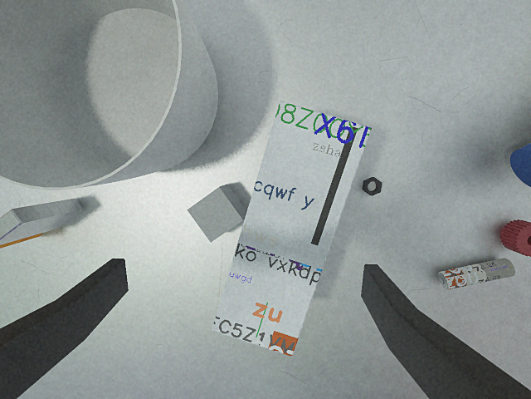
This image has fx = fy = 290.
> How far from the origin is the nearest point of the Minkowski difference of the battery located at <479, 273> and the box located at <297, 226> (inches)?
4.2 in.
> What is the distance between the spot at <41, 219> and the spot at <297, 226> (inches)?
7.3 in.
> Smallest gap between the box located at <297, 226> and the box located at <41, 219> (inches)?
5.6 in.
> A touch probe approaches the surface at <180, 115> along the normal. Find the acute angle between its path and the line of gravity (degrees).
88°.
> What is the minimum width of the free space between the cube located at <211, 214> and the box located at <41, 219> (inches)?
4.0 in.
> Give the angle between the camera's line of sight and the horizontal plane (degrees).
82°.
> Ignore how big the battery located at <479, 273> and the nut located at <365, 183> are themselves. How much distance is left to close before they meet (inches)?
3.2 in.
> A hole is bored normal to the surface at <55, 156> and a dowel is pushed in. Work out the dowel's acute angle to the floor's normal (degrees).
86°.
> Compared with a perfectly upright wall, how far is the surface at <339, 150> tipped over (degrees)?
90°.
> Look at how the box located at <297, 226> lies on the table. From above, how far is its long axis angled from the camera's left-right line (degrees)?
73°.
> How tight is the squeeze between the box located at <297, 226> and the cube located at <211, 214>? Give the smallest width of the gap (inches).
0.2 in.
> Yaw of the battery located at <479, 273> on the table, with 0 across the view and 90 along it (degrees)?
15°.
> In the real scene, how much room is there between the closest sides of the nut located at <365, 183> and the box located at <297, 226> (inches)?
1.0 in.
